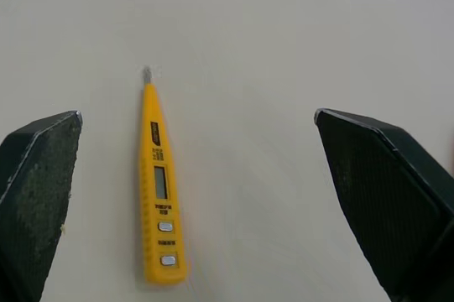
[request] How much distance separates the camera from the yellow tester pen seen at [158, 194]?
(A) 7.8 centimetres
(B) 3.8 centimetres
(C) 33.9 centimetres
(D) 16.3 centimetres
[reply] (D) 16.3 centimetres
